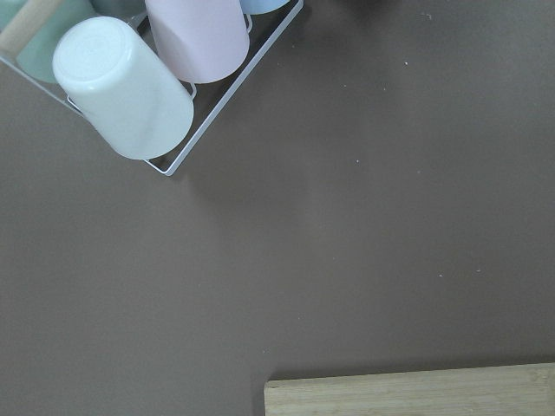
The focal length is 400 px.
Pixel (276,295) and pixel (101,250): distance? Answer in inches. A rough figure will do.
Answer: About 7 inches apart.
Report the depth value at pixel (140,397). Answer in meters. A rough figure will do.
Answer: 0.39 meters from the camera.
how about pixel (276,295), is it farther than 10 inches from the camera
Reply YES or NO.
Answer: YES
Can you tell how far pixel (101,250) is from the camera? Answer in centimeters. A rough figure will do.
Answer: 40 centimeters from the camera.
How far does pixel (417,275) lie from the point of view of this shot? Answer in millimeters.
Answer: Its depth is about 384 millimeters.
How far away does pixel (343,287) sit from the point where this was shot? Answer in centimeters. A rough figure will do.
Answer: Close to 39 centimeters.
